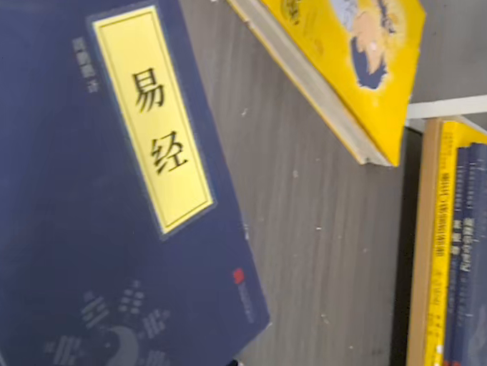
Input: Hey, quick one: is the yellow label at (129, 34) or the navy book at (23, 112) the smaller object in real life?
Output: yellow label
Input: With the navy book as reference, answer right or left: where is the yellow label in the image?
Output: right
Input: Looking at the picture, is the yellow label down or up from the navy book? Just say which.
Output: up
